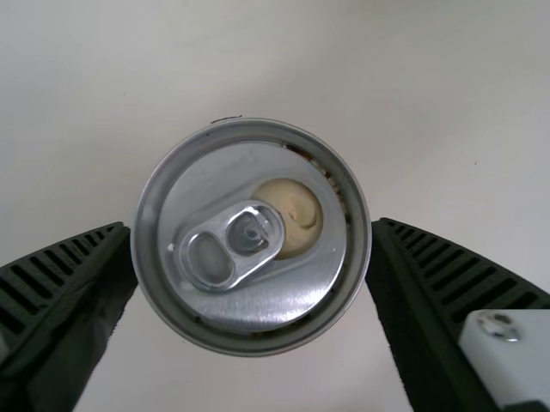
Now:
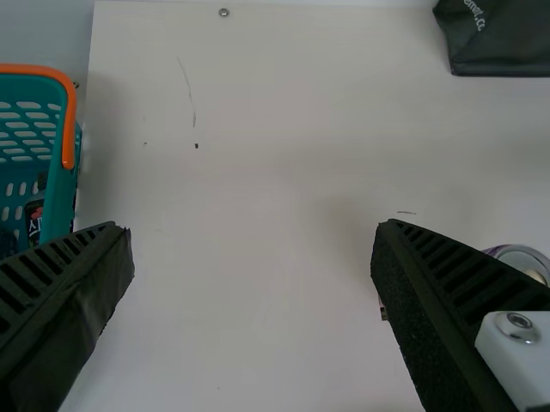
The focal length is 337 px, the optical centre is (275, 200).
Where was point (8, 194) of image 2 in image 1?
out of view
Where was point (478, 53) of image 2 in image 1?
out of view
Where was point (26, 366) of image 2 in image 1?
on the gripper
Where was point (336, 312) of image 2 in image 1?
[141, 305]
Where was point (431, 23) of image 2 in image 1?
out of view
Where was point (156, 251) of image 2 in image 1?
out of view
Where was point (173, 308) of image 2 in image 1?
out of view
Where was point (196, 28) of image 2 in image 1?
out of view
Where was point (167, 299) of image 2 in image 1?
out of view
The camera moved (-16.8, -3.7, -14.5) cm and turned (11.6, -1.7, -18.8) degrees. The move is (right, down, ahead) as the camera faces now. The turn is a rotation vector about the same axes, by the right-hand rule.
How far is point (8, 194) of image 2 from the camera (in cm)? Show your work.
Same point in image 1: out of view, so can't triangulate
Depth ≈ 48.2 cm
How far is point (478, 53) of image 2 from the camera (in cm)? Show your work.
Same point in image 1: out of view, so can't triangulate
Depth ≈ 44.5 cm
